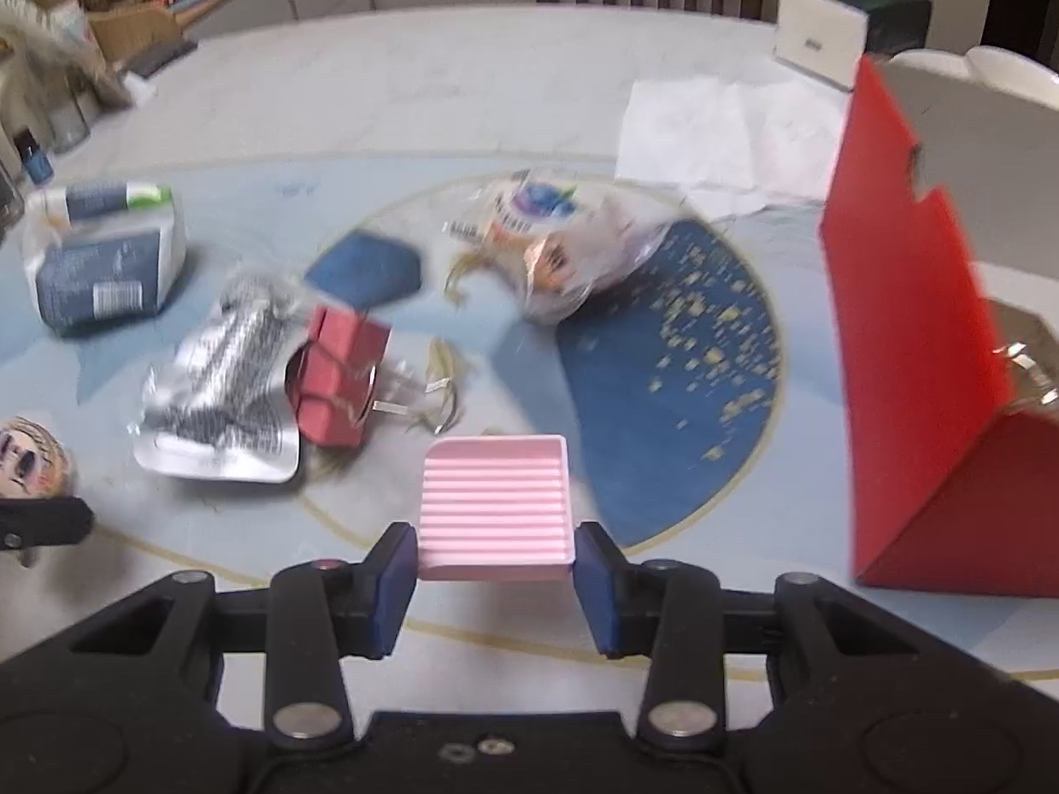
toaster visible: NO
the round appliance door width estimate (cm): round appliance door not found
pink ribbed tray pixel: (497, 505)
